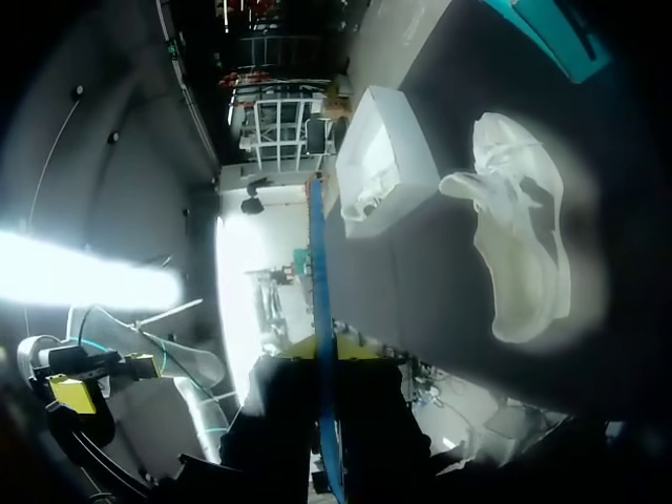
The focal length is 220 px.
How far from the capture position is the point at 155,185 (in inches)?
100.87

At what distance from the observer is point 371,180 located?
507 mm

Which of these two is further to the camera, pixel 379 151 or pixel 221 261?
pixel 221 261

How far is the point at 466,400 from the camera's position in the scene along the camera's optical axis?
1.078 m

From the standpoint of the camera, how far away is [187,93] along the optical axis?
7.398ft

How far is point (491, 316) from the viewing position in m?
0.282

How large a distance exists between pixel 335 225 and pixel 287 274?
2.511 ft

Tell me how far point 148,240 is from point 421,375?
393.6 centimetres

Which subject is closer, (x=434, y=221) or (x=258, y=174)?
(x=434, y=221)

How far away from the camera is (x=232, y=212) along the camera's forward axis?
15.529ft

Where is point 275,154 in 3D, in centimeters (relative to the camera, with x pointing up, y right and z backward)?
(229.1, -123.4, -463.4)

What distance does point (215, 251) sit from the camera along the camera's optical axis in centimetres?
444.9

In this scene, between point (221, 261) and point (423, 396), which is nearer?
point (423, 396)

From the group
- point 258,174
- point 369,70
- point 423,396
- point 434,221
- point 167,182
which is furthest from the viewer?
point 258,174

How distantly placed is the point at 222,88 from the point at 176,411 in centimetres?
505.8

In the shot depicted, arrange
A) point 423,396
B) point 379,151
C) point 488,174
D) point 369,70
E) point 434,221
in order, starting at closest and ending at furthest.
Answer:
point 488,174
point 434,221
point 379,151
point 423,396
point 369,70

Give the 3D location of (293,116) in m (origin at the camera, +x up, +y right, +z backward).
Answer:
(2.635, -0.683, -3.591)

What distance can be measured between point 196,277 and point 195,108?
347.9 centimetres

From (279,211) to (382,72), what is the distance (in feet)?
12.158

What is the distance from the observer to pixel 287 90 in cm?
249.2

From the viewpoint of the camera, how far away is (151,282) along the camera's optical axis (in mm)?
2508

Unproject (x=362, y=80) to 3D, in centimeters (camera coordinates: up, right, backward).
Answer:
(225.5, 43.1, -219.4)

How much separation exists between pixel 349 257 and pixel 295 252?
2.128 m
